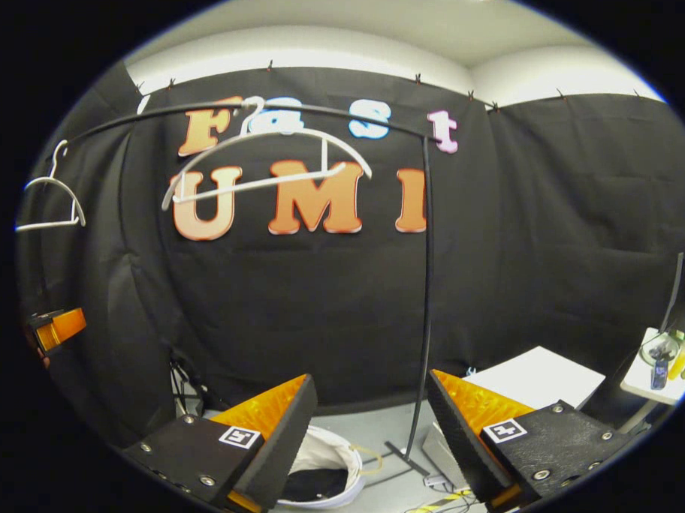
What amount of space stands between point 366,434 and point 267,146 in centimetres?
164.6

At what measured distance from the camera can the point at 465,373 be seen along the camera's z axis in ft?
4.01

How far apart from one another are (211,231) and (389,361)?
1106mm

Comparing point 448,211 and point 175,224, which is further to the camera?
point 448,211

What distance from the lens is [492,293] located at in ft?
3.99

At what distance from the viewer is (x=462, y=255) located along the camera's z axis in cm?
114.2

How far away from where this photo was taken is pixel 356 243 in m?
1.02

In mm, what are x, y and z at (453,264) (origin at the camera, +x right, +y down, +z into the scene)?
(565, 43, 1137)

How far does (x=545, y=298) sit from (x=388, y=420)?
1182 mm

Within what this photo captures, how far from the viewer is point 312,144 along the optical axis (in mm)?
932

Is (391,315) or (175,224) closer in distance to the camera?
(175,224)

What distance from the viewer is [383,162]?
3.281ft

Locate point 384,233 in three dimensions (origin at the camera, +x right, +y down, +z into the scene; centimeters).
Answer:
(18.2, -11.5, 104.2)

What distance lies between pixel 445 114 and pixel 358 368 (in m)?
1.61

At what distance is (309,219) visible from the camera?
0.98 meters

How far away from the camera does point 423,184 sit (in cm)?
105.0
